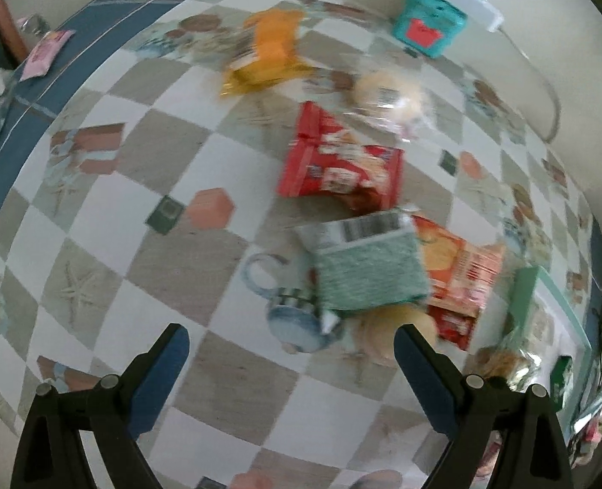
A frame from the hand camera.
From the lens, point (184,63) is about 19 centimetres away.
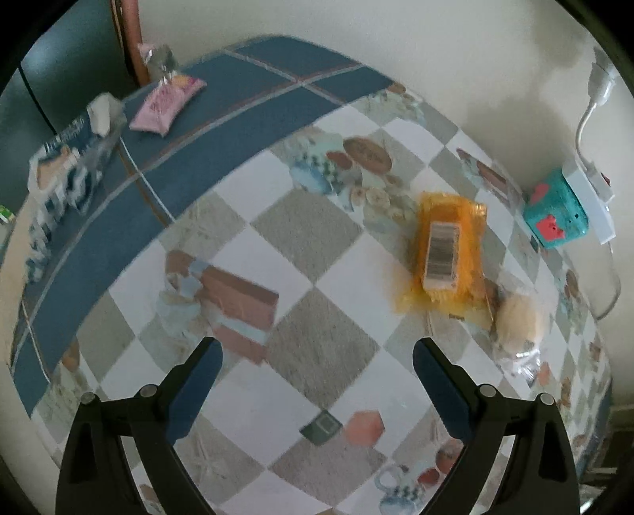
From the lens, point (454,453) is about 15 centimetres away.
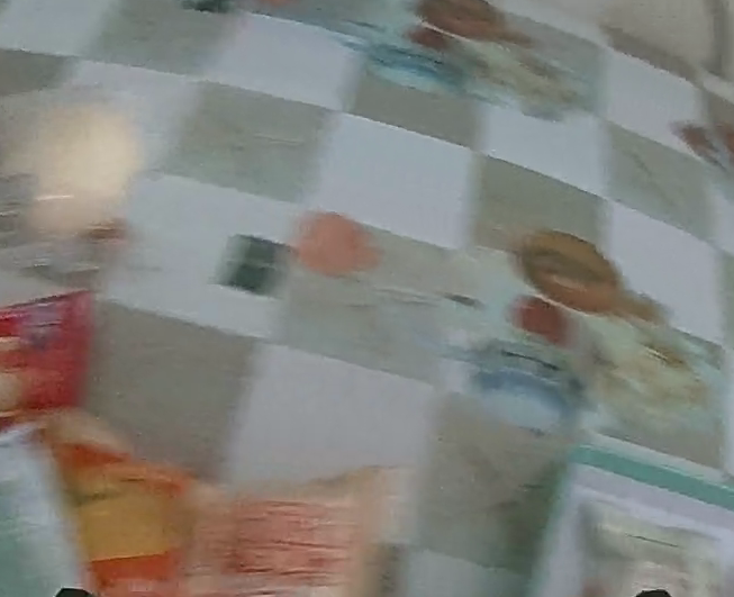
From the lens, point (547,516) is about 22 centimetres away.
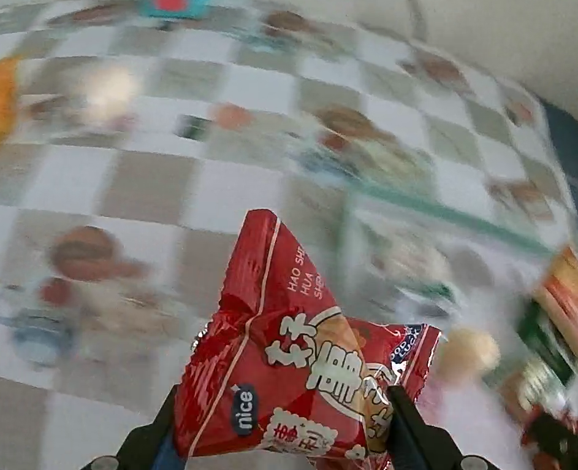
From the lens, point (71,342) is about 20 centimetres away.
